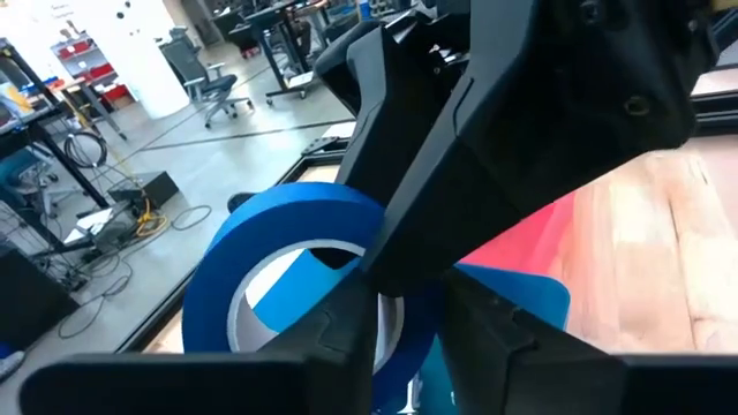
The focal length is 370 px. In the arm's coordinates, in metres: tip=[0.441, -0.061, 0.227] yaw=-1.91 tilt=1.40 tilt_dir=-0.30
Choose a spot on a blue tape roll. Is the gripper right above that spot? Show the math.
Blue tape roll: pixel (301, 212)
Spot straight below the gripper: (406, 276)
Error right in the picture: about -0.020 m
Error up in the picture: about -0.010 m, ignoring height (the point only appears above the landing spot because of the viewpoint)
Picture right, in the arm's axes = (cos(yaw), sin(yaw)) = (cos(-1.91), sin(-1.91)) = (-0.333, -0.943)
Picture up, in the arm's axes = (-sin(yaw), cos(yaw)) = (0.943, -0.333)
Move = error right * picture right + error up * picture up = -0.020 * (-0.333, -0.943) + (-0.010) * (0.943, -0.333) = (-0.003, 0.022) m
Target = tip + move = (0.441, -0.061) + (-0.003, 0.022) = (0.438, -0.039) m
Distance to move = sqrt((-0.003)^2 + 0.022^2) = 0.022 m
Lined up (within 0.02 m)? 0.022 >= 0.02, so no
